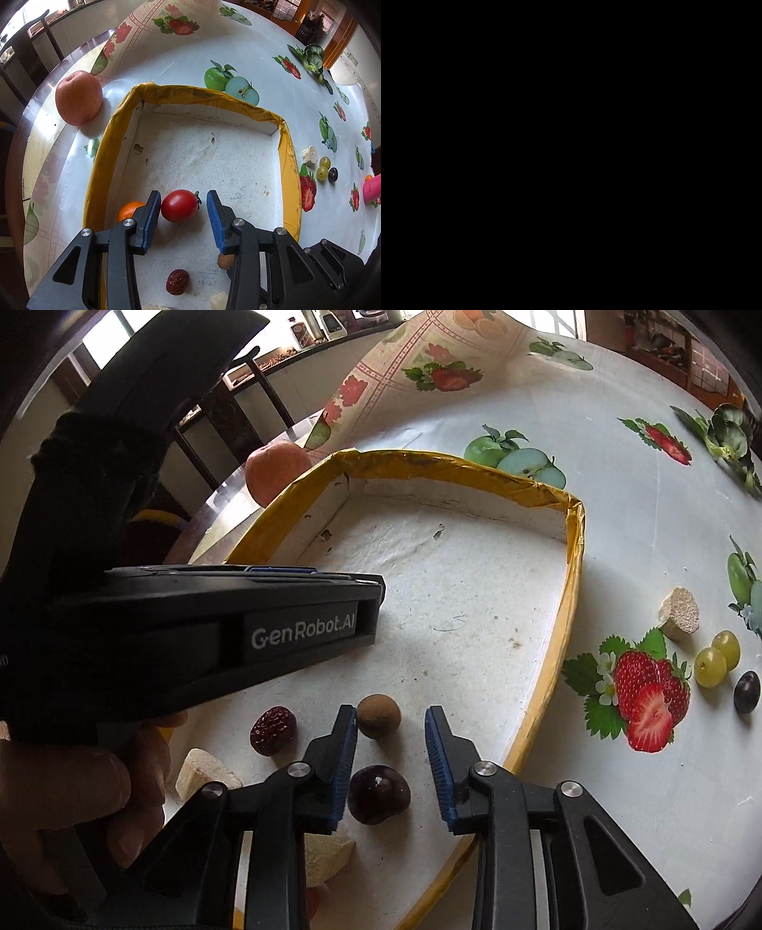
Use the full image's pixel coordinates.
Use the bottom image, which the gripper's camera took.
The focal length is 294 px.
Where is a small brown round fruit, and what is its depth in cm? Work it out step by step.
Pixel: (378, 716)
Endpoints: (372, 694), (384, 737)
Size in the image = √((384 - 372)² + (737 - 694)²) = 45 px
Actual size ≈ 2.1 cm
Distance = focal length · actual size / size in the image = 294 · 2.1 / 45 = 13.7 cm
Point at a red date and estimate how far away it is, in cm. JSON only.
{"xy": [272, 729], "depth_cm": 14.0}
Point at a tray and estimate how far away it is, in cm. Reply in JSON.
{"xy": [574, 577], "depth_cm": 10.8}
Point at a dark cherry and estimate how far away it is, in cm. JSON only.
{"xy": [378, 793], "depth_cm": 10.9}
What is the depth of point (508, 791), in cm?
6.5
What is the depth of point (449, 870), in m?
0.077
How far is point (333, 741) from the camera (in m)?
0.092
